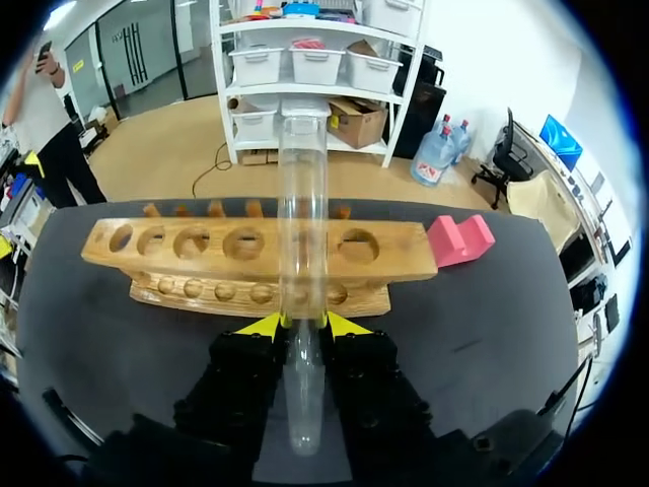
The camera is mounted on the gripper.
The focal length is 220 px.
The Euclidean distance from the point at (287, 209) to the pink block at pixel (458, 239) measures 7.0 in.
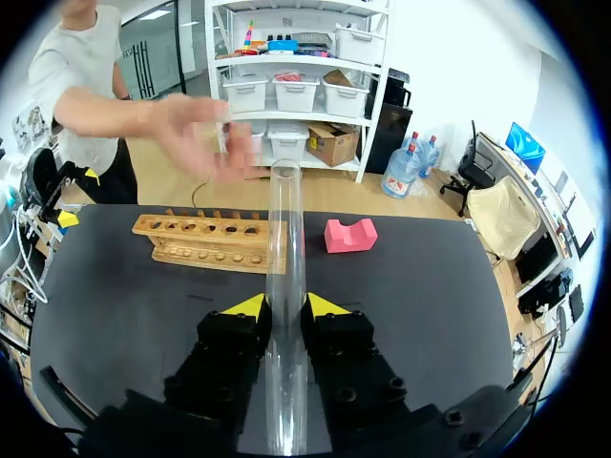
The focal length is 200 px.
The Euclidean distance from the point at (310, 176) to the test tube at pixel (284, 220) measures 64.8 in.
